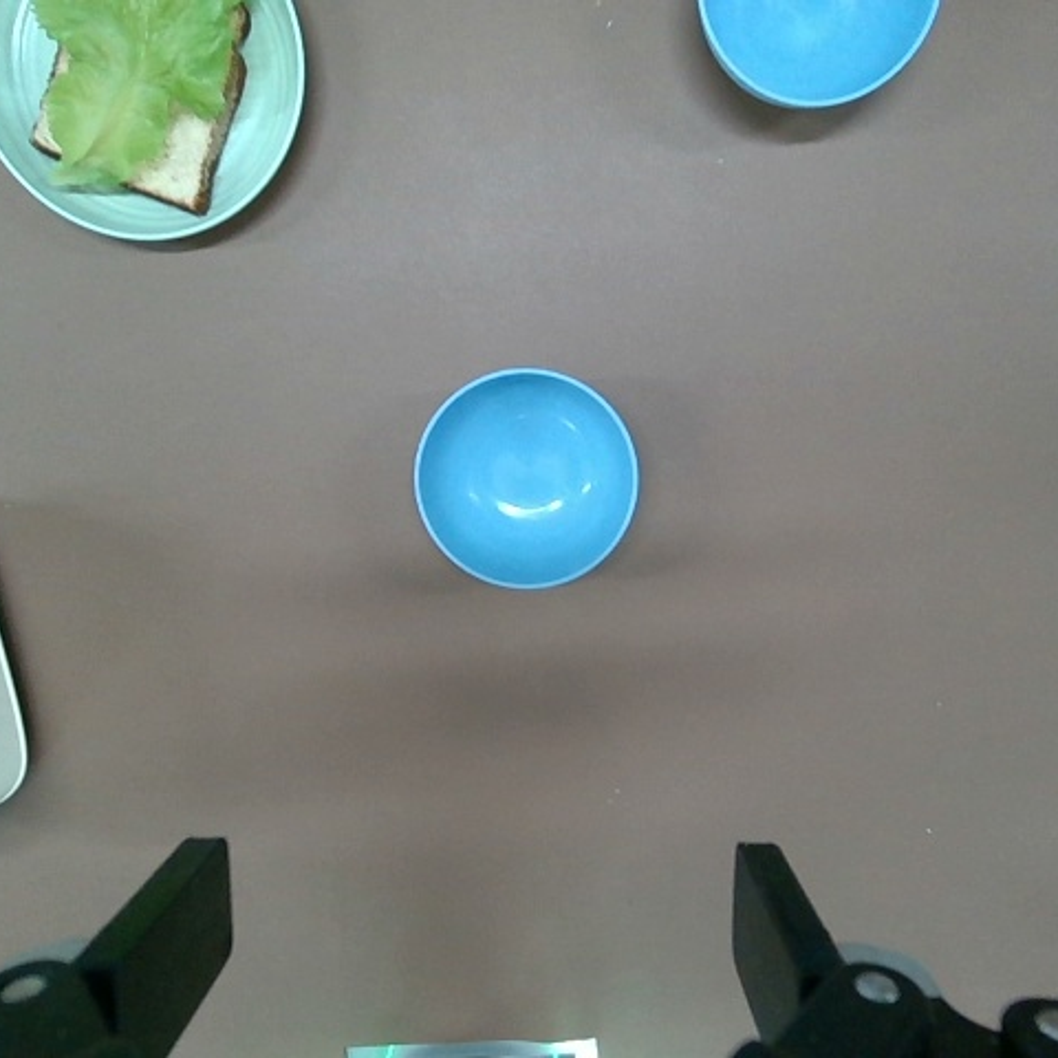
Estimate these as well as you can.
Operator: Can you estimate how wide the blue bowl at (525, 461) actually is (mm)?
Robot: 135 millimeters
